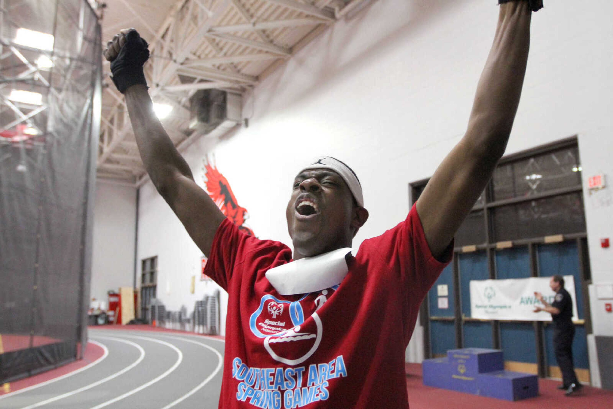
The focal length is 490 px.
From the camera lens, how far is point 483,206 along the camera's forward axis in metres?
8.51

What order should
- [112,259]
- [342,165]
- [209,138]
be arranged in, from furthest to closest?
[112,259], [209,138], [342,165]

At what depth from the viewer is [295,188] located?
164 cm

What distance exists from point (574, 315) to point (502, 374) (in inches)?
64.7

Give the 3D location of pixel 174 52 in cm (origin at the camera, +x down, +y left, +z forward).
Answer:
(-413, 358, 1345)

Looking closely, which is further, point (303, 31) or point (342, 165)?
point (303, 31)

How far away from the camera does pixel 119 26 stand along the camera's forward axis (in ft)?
47.4

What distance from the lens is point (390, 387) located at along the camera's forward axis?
3.92 feet

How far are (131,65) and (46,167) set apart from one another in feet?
25.4

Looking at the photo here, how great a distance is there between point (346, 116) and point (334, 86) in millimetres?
972

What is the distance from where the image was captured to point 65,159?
935 centimetres

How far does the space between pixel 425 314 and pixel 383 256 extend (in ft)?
28.0

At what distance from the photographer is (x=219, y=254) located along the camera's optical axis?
1630mm

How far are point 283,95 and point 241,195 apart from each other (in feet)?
11.6

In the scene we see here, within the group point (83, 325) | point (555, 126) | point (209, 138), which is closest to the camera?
point (555, 126)

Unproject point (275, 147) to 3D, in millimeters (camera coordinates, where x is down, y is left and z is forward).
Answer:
(-1608, 867, 13953)

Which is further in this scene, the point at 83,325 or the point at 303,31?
the point at 303,31

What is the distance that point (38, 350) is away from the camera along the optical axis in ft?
27.3

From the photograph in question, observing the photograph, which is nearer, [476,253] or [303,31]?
[476,253]

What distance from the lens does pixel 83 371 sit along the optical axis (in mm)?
8750

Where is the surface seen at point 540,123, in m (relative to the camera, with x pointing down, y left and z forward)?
(-1.22, -3.53, 7.46)

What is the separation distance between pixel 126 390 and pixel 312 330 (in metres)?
6.74

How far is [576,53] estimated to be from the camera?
7055 mm
